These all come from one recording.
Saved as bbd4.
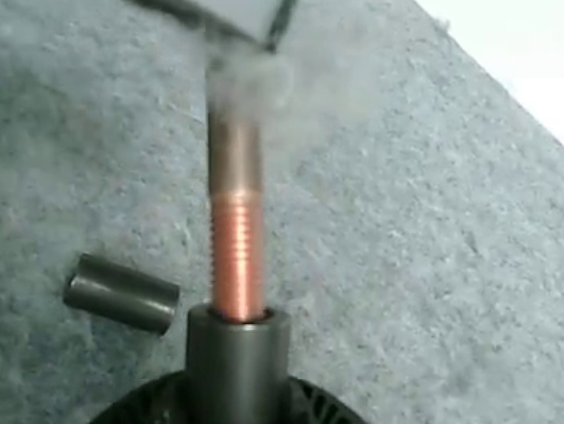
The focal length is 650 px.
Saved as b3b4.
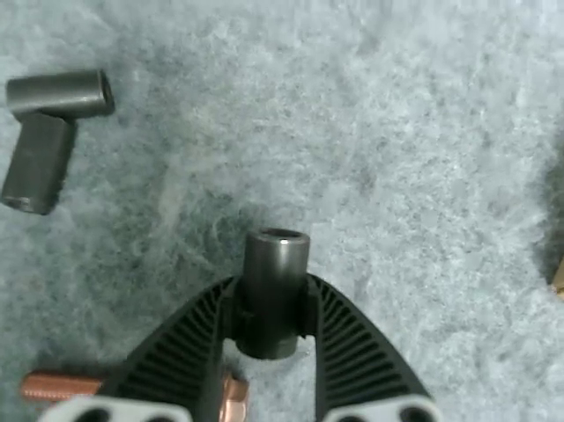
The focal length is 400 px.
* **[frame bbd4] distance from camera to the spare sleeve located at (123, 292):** 20.1 cm
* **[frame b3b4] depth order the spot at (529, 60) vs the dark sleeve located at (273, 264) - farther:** the spot at (529, 60)
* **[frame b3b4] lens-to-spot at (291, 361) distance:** 14.7 cm
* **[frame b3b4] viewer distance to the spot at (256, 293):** 11.7 cm
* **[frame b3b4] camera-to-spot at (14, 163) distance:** 14.0 cm
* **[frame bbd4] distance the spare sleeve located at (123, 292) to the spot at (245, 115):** 9.0 cm
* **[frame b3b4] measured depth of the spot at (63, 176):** 15.0 cm
